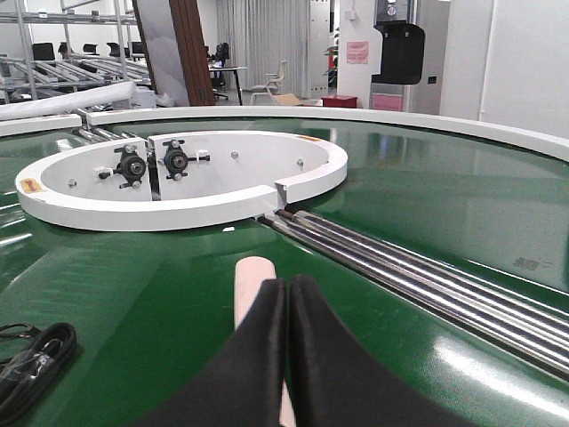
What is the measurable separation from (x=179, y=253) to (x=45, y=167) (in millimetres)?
438

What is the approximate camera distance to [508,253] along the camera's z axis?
571 mm

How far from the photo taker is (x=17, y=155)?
3.667 ft

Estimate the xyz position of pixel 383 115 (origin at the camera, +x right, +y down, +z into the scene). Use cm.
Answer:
(33.7, -28.5, 151.0)

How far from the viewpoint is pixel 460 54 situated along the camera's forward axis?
346.9 centimetres

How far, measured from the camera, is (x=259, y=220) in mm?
696

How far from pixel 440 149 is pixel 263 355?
114.8 centimetres

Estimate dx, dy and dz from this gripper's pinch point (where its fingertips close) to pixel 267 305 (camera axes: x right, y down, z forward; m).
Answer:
(-0.004, -0.005, -0.016)

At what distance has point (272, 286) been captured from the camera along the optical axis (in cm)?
11.8

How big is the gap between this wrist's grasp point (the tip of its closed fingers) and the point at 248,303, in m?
0.248

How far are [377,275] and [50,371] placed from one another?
1.124 feet

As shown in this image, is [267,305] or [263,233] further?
[263,233]

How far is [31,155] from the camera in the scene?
1.117 meters

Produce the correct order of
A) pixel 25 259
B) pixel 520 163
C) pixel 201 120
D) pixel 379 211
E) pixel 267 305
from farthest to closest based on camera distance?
pixel 201 120 → pixel 520 163 → pixel 379 211 → pixel 25 259 → pixel 267 305

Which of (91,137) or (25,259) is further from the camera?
(91,137)

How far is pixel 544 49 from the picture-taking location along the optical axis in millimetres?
3027

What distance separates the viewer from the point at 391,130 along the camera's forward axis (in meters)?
1.405

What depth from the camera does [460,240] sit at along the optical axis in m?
0.610

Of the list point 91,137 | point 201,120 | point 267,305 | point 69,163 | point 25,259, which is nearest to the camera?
point 267,305

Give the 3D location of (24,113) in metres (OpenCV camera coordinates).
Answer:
(-1.038, -0.337, 1.760)

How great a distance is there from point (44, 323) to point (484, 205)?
2.162ft

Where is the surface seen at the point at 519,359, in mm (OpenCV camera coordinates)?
(199, 138, 377)

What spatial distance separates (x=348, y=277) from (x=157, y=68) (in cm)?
208.8

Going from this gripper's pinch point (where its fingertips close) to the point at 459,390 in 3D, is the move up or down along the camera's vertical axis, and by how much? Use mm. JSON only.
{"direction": "down", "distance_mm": 119}

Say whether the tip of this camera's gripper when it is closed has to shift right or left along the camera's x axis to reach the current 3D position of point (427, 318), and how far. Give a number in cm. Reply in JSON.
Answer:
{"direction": "right", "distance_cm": 13.9}

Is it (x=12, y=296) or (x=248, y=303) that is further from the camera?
(x=12, y=296)

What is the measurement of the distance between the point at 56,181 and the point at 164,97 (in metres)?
1.454
